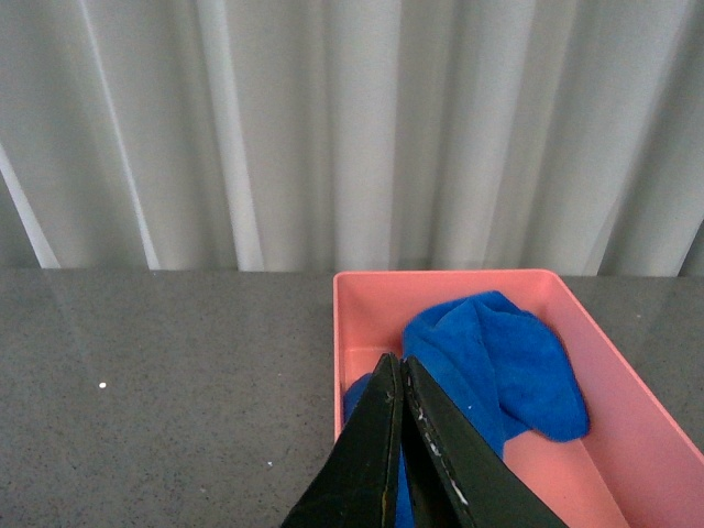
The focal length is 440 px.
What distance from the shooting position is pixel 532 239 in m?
0.689

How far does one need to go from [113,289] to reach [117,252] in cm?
10.0

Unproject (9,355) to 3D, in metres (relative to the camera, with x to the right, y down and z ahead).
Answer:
(-0.401, 0.100, 0.506)

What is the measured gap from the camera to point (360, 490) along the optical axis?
0.062 metres

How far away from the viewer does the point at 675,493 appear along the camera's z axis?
0.305 metres

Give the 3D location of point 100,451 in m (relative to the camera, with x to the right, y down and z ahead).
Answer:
(-0.233, 0.168, 0.401)

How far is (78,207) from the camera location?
2.089ft

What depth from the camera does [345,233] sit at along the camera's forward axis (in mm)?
651

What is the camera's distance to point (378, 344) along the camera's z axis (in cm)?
52.0

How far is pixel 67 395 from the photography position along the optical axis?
1.496 ft

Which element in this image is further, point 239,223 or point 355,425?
point 239,223

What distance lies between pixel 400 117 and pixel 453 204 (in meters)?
0.148

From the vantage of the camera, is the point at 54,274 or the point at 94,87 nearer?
the point at 94,87

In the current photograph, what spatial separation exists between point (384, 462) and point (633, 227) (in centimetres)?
73.4

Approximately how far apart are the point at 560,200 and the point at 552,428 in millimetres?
359

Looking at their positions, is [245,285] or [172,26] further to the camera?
[245,285]

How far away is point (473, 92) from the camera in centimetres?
53.7

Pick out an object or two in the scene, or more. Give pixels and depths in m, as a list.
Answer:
- plain bright blue towel [495,369]: 0.434 m
